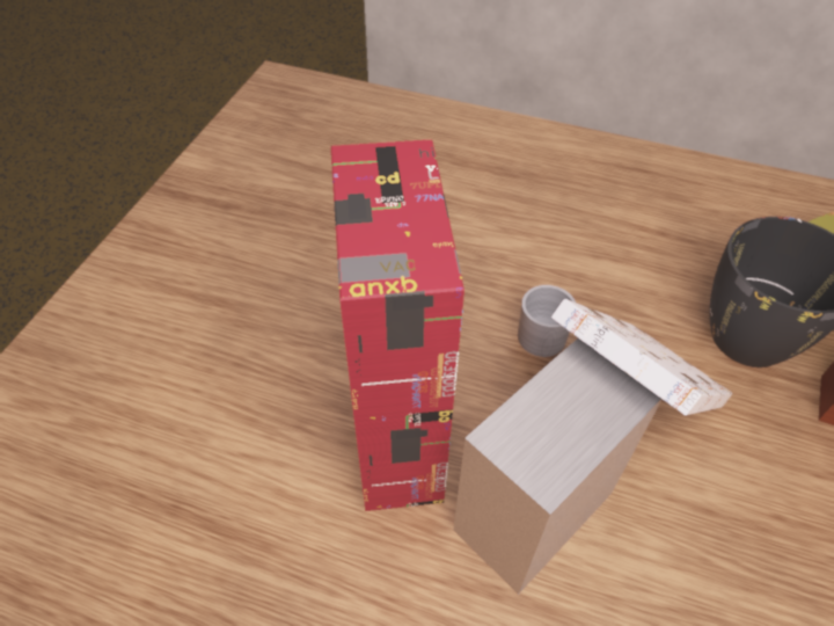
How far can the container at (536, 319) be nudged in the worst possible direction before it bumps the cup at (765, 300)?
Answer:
85 mm
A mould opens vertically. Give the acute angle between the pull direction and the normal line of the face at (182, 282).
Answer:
0 degrees
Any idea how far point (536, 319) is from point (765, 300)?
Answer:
139 mm
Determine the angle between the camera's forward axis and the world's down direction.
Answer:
39 degrees
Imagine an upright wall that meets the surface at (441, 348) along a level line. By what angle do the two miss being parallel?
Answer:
0 degrees
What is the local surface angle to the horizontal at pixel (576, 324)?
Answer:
43 degrees
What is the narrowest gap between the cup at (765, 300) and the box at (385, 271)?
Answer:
180 mm
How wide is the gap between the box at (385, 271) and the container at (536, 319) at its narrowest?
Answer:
67 mm
